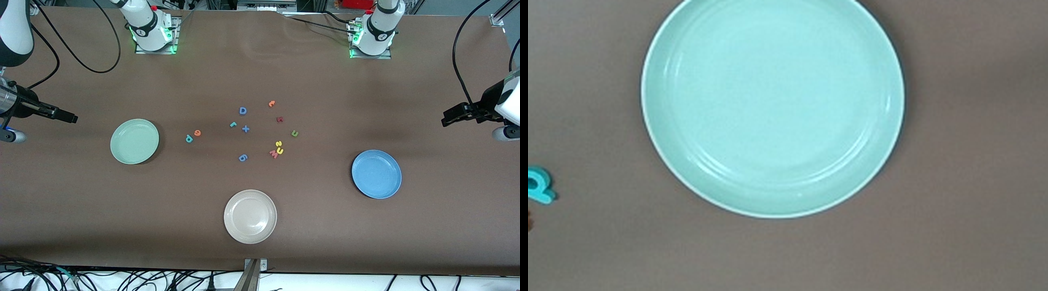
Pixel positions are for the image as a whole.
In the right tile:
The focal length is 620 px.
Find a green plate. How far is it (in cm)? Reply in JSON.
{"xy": [772, 94], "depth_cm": 48.7}
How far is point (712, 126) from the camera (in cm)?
49.4
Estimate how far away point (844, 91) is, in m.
0.49
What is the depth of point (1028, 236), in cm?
53.9
